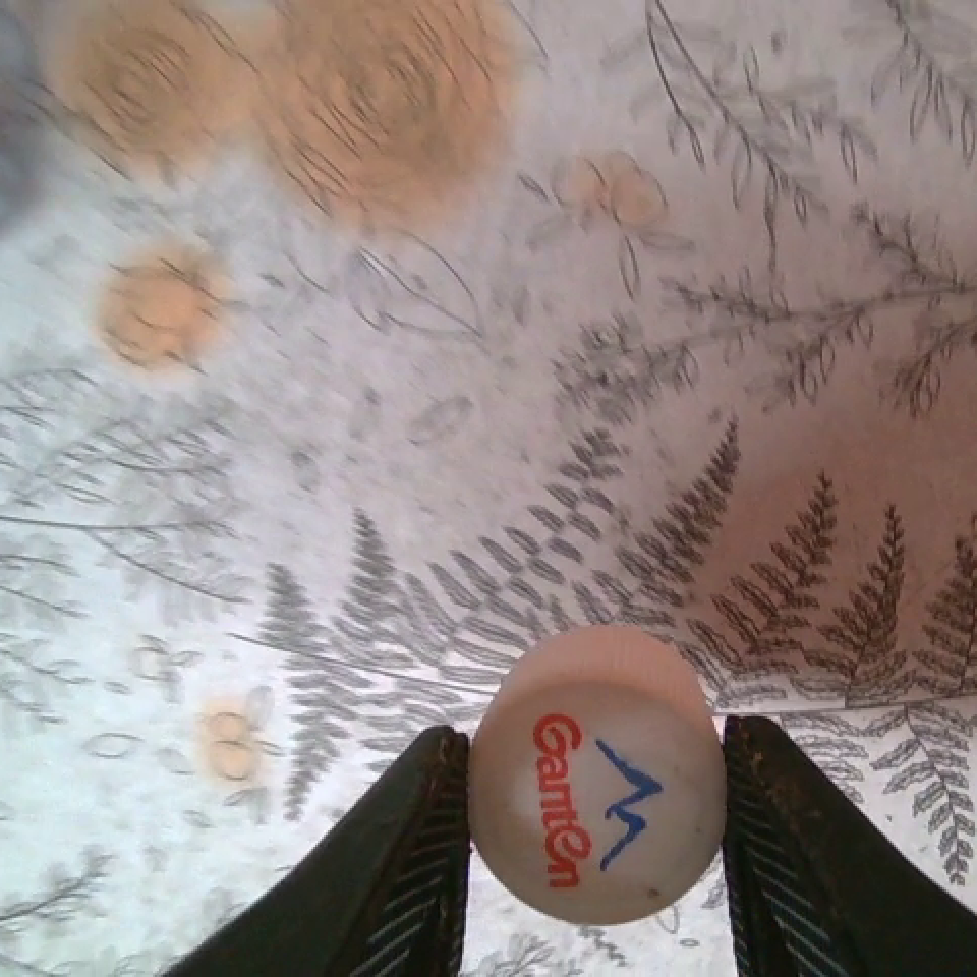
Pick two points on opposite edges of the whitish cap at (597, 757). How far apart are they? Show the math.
True size ≈ 3.4 cm
Endpoints: (597, 627), (597, 925)
Size in the image = 925 - 627 = 298 px
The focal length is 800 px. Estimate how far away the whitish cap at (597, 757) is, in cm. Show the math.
Distance = focal length * true size / size in the image = 800 * 3.4 / 298 = 9.1 cm
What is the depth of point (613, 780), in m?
0.089
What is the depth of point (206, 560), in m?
0.145
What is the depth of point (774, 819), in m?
0.069
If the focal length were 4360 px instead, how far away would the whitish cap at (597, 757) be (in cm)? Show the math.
Distance = focal length * true size / size in the image = 4360 * 3.4 / 298 = 49.7 cm
